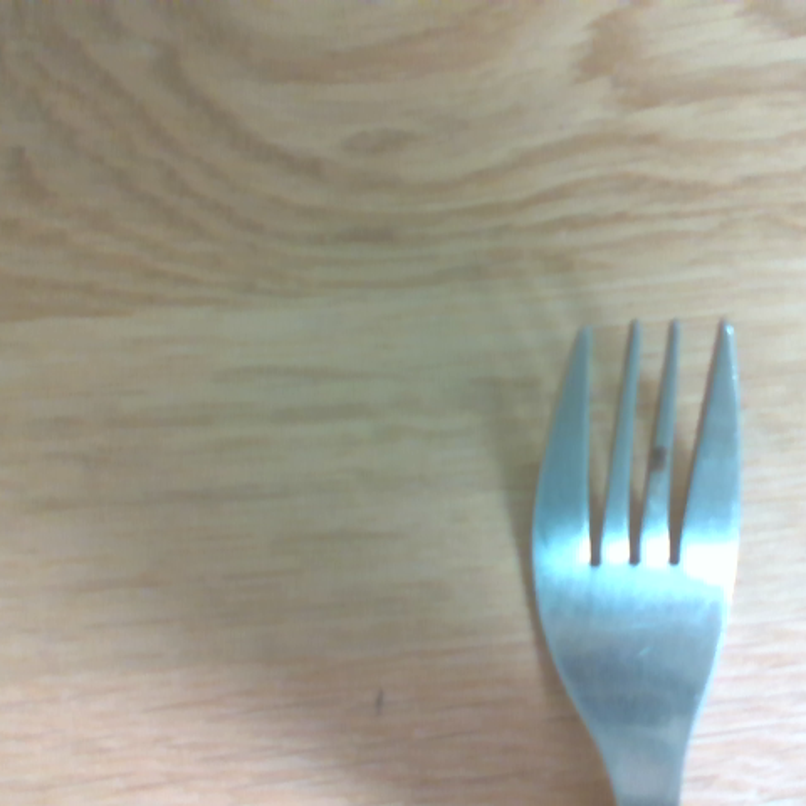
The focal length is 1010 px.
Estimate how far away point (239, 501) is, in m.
0.144
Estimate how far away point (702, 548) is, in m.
0.141
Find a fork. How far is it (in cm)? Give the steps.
Location: (633, 612)
Edges: (534, 563), (736, 563)
Span in the image = 736 - 534 = 202 px
Physical span ≈ 2.8 cm
Depth = focal length × physical span / span in the image = 1010 × 2.8 / 202 = 14.0 cm
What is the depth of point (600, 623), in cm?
14.1
